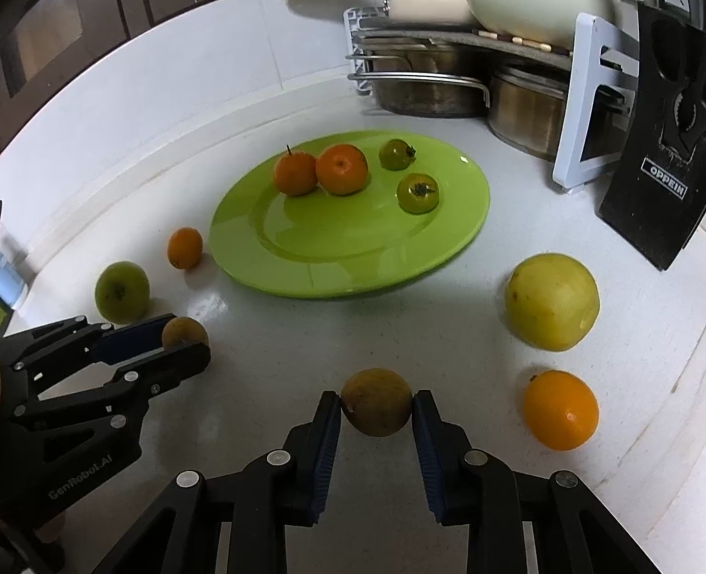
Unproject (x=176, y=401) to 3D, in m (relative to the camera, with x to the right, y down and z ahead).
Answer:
(-0.109, 0.067, 0.157)

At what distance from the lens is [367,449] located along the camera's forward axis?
0.13 meters

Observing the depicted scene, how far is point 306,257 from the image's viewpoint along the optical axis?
0.671ft

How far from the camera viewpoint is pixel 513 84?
23.6 centimetres

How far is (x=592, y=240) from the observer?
186mm

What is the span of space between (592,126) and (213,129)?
51.1 centimetres

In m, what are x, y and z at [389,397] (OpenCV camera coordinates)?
(0.013, 0.041, 0.108)

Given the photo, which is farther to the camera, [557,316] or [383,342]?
[383,342]

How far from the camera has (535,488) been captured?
0.06 meters

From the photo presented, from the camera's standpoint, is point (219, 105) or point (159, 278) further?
point (219, 105)

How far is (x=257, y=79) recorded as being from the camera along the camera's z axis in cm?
40.5

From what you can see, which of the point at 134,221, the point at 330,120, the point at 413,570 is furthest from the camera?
the point at 330,120

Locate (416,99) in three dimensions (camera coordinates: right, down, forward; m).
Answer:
(0.077, -0.248, 0.345)

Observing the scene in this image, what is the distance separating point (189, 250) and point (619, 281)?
1.061 feet

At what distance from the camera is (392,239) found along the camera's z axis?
0.668 ft

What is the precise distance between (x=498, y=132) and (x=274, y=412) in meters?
0.36

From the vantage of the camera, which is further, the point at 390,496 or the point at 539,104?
the point at 539,104

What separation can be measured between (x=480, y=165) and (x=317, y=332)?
22.4 centimetres

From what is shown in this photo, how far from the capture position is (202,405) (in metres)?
0.15

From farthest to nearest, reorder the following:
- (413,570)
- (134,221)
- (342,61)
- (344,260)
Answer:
(342,61) > (134,221) > (344,260) > (413,570)

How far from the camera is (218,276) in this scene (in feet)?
0.72

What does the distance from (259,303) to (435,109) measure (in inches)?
13.15

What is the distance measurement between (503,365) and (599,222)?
17.7 cm
